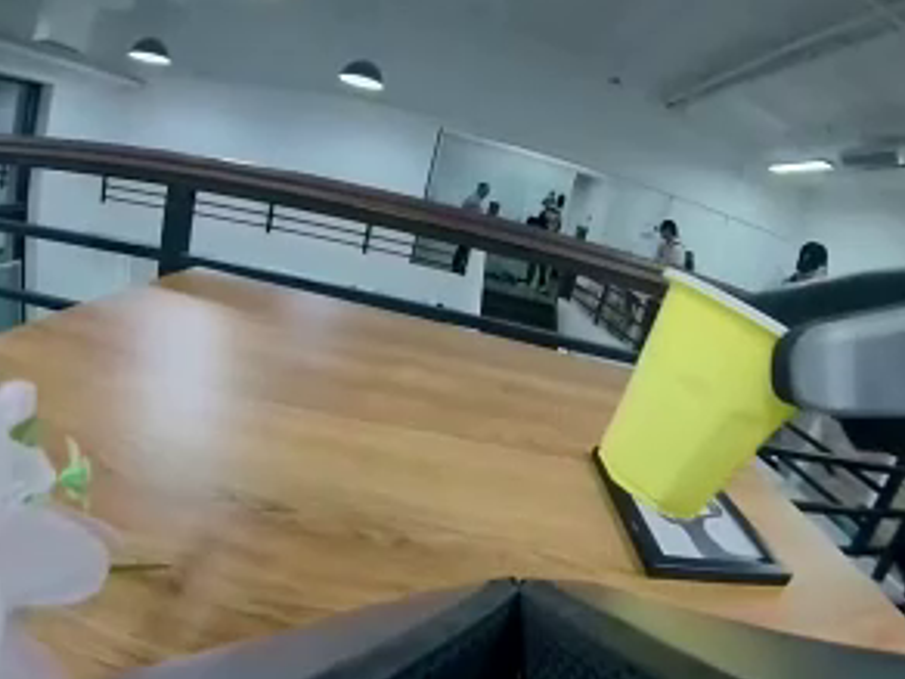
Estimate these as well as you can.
The yellow cup is roughly 5.4 cm across.
Along the camera's viewing axis, the yellow cup is 14.7 cm out.
